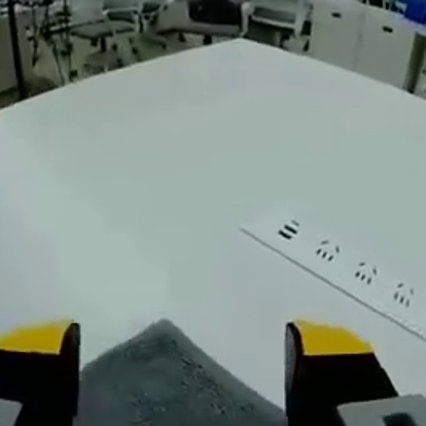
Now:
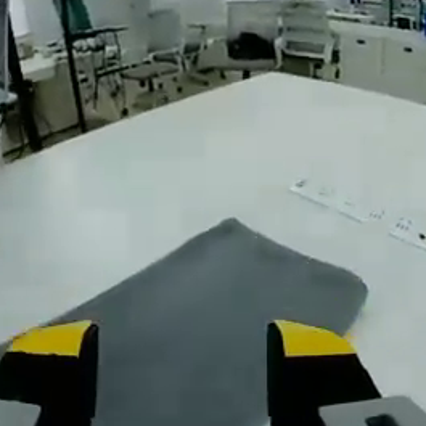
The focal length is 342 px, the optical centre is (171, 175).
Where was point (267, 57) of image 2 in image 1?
[232, 22]
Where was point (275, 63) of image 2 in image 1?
[240, 29]
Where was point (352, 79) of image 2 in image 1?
[324, 53]
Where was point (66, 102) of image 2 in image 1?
[7, 61]
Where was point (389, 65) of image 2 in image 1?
[366, 43]
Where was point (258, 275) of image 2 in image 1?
out of view
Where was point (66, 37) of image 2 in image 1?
out of view
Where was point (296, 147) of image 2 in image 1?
[276, 156]
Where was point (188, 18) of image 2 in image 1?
out of view
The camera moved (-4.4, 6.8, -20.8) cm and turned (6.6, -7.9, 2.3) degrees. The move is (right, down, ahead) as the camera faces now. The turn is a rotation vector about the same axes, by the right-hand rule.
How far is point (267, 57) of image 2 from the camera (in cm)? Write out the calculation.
Same point in image 1: (232, 22)
Lens distortion: too large to triangulate
Estimated depth ≈ 242.2 cm
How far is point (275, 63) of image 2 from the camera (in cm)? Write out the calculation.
Same point in image 1: (240, 29)
Lens distortion: too large to triangulate
Estimated depth ≈ 239.1 cm
